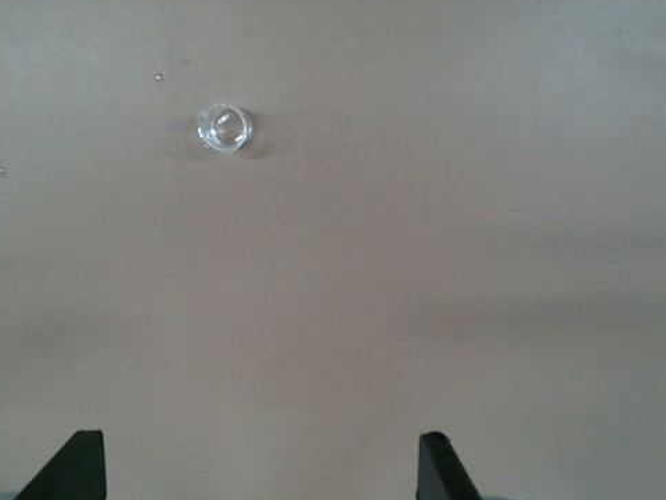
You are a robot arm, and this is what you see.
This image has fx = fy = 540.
> Which one is deeper in the image, the cup near (225, 128) or pixel (11, 436)? Reply in plain English.
That would be pixel (11, 436).
> Give me the range from the camera to pixel (501, 493). Reply in plain English.
Pixel (501, 493) sits about 69.8 cm away.
> What's the distance between the cup near (225, 128) and pixel (438, 276)? Reply in plain English.
They're about 29.3 cm apart.
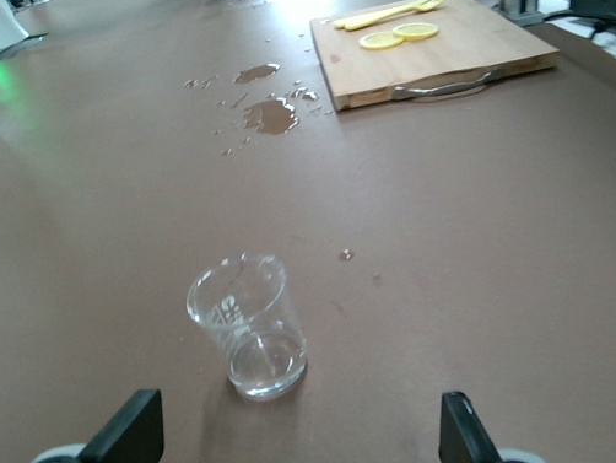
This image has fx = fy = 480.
> Which one is deeper in the image, pixel (113, 272) or pixel (212, 112)? Reply in plain English.
That would be pixel (212, 112).
> Give me the range from the camera to pixel (421, 284). Reply in plain English.
Pixel (421, 284) sits about 28.4 cm away.
> What's the distance between pixel (254, 375) and pixel (212, 112)? Reply in plain English.
They're about 39.8 cm apart.
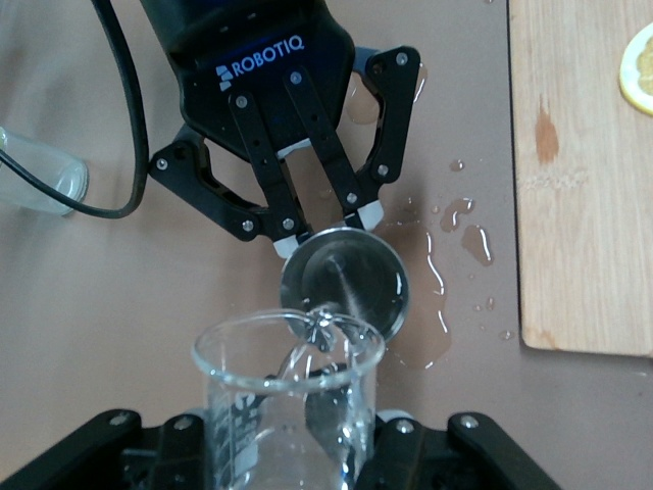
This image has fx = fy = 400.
> Which one is deeper in the image, pixel (10, 218) or pixel (50, 402)? Reply in plain English.
That would be pixel (10, 218).
> Give me the range from the camera to pixel (110, 332). Reply in plain English.
Pixel (110, 332) sits about 38.1 cm away.
> What's the distance between pixel (638, 454) and pixel (10, 218)? Reply in plain English.
They're about 66.1 cm apart.
